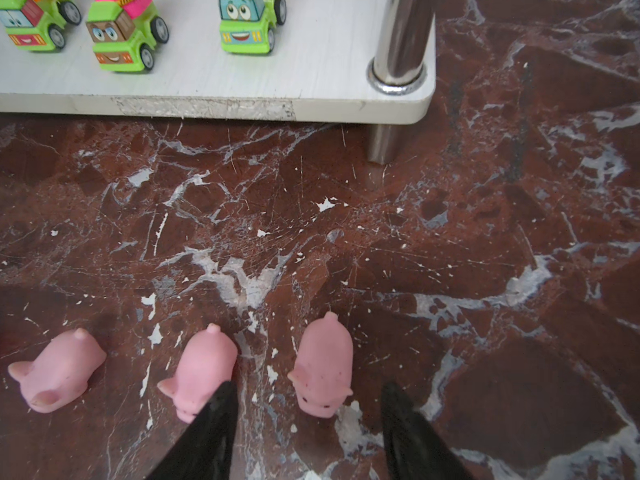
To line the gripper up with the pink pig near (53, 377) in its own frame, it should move 14.4 centimetres left and 5.1 centimetres down.
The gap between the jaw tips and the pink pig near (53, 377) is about 16.0 centimetres.
